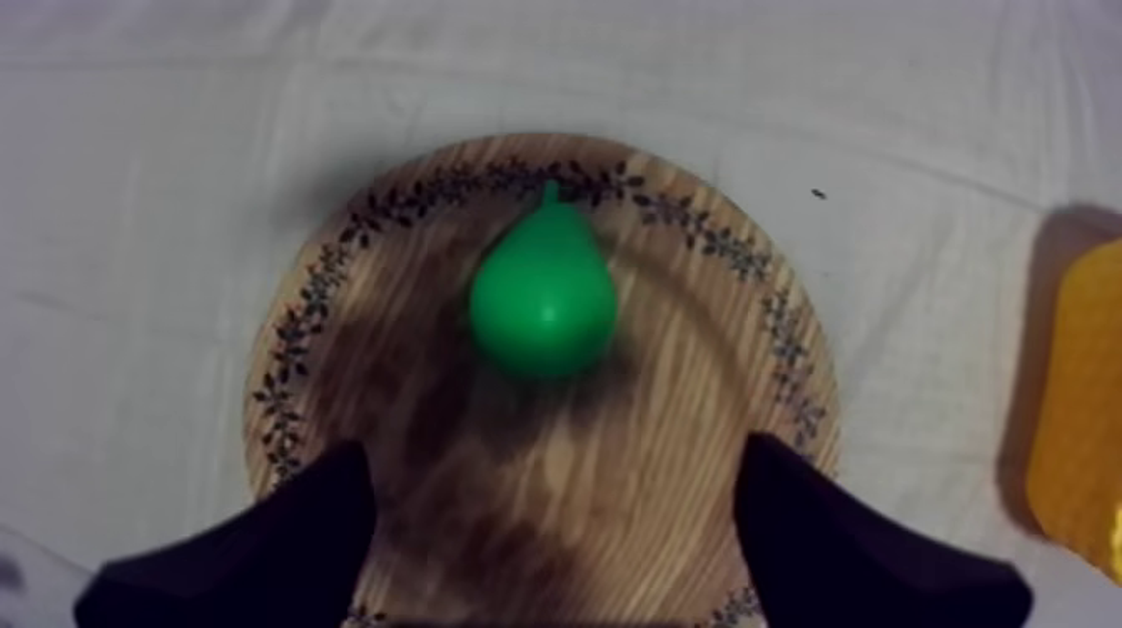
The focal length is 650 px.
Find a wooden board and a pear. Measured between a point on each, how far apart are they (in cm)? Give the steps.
Wooden board: at (555, 483), depth: about 31.8 cm
Pear: at (543, 308), depth: about 26.0 cm
Difference across the image: about 8.7 cm
Depth difference = 31.8 - 26.0 = 5.8 cm
Straight-line distance = sqrt(difference across the image^2 + depth difference^2) = sqrt(8.7^2 + 5.8^2) = 10.5 cm
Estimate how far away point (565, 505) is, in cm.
31.8
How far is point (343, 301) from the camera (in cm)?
30.9
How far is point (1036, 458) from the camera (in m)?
0.33
